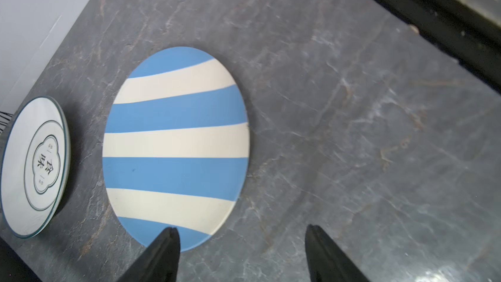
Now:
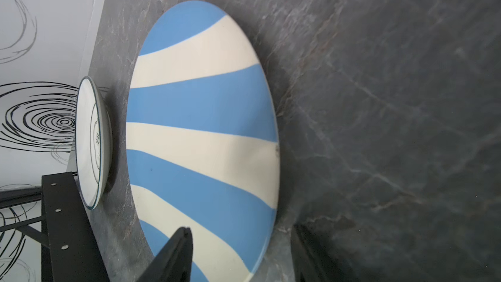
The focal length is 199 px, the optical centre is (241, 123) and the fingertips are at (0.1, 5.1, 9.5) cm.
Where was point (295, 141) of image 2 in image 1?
[254, 124]
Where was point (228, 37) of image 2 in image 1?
[213, 69]
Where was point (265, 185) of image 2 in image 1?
[240, 148]
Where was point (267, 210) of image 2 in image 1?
[242, 162]
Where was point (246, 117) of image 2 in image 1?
[227, 113]
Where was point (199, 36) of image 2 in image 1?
[190, 68]
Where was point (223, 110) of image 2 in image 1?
[207, 112]
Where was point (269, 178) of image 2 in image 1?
[242, 144]
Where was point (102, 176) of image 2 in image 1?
[59, 194]
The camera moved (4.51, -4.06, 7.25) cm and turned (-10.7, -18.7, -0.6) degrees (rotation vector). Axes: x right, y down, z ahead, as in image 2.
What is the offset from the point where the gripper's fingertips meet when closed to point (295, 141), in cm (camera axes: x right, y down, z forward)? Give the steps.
Match in image 1: (254, 124)
Lens distortion: small
With the camera's turn undone = (254, 124) rotated by (10.7, 18.7, 0.6) degrees = (324, 85)
Disparity in y = 85 - 141 = -56 px
Pixels from centre = 85 - 123 = -38 px
Depth = (focal length · move down - pixels from centre · move ahead) / disparity = (199 · (-4.06) - (-38) · 7.25) / (-56) = (-807.94 - (-275.5)) / (-56) = -532.44 / (-56) = 9.5 cm
Right of the camera = (x - centre x) · depth / focal length = (295 - 241) · 9.5 / 199 = 2.6 cm
Down from the camera = (y - centre y) · depth / focal length = (141 - 123) · 9.5 / 199 = 0.9 cm
Offset = (right, down, depth) - fingertips = (2.6, 0.9, 9.5) - (0.1, 5.1, 9.5) = (2.5, -4.2, 0.0) cm
Between the fingers? no
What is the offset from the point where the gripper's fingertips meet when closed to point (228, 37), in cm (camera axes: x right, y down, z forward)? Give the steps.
Match in image 1: (213, 69)
Lens distortion: small
With the camera's turn undone = (213, 69) rotated by (10.7, 18.7, 0.6) degrees = (280, 26)
Disparity in x = 280 - 228 = 52 px
Pixels from centre = 280 - 241 = 39 px
Depth = (focal length · move right - pixels from centre · move ahead) / disparity = (199 · 4.51 - 39 · 7.25) / 52 = (897.49 - 282.75) / 52 = 614.74 / 52 = 11.8 cm
Right of the camera ≈ -0.8 cm
Down from the camera ≈ -4.8 cm
Offset = (right, down, depth) - fingertips = (-0.8, -4.8, 11.8) - (0.1, 5.1, 9.5) = (-0.9, -9.9, 2.3) cm
Between the fingers? no
